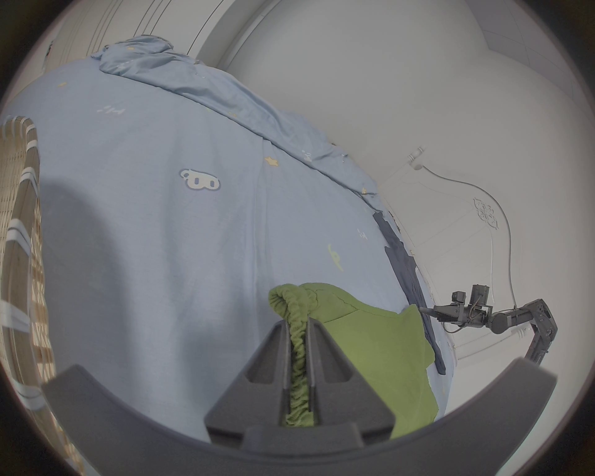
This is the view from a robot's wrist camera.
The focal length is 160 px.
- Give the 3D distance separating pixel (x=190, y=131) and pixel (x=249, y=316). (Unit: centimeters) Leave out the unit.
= 29.2
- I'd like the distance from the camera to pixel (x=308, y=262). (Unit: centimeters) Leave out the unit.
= 22.2
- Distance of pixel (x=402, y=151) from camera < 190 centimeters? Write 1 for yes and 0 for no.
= 1
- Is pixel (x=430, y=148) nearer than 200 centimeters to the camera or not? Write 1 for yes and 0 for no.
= 1
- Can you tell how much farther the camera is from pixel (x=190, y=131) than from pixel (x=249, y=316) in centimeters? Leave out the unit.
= 7.8
